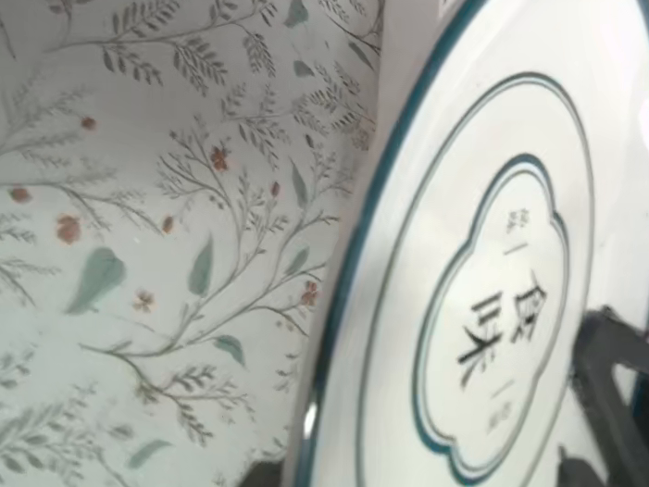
Please tell me the depth of point [606, 377] as seen from the camera. Measure in cm. Answer in a sentence.
=> It's about 18.4cm away.
Which one is less deep in the scene, point [205, 429] or point [506, 64]? Tell me briefly.
=> Closer: point [506, 64]
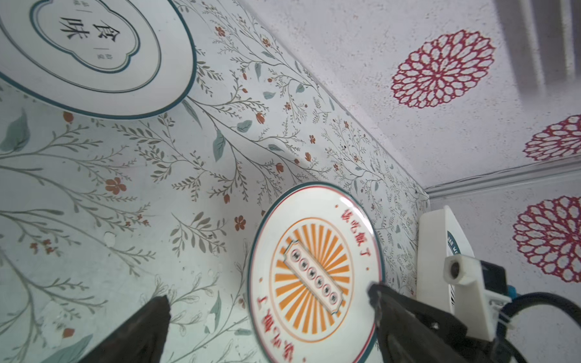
Please tell me the depth of point [273, 247] as seen from the camera. Measure in cm. Answer in a sentence.
=> It's about 18.8cm away.
Which one is less deep in the scene, point [186, 155] or point [287, 335]? Tell me briefly.
=> Closer: point [287, 335]
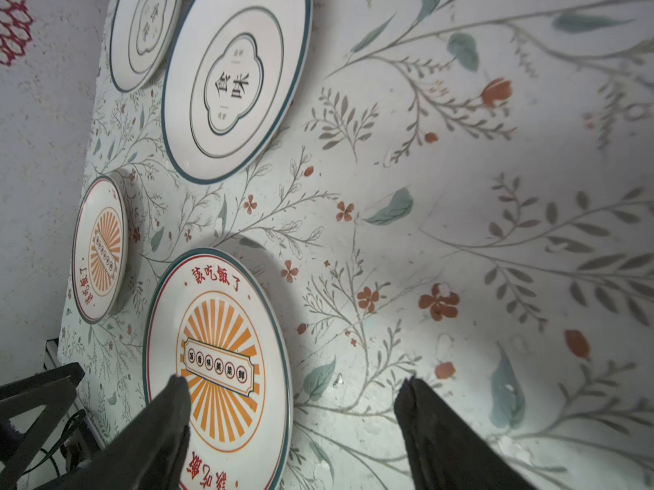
Please tell me the depth of point [103, 148] as seen from the camera. Measure in cm. Answer in a sentence.
=> It's about 38.2cm away.
Which one is less deep in the scene, point [601, 248] or point [230, 344]? Tell me briefly.
=> Closer: point [601, 248]
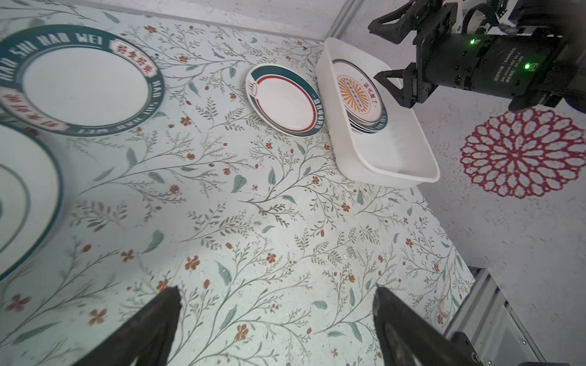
Please tell me the depth of point [369, 125] as seen from the camera. Measure in cm. Answer in a sentence.
=> It's about 49.9cm away.
Which one is less deep in the scene, point [448, 274] or point [175, 314]? Tell me briefly.
=> Closer: point [175, 314]
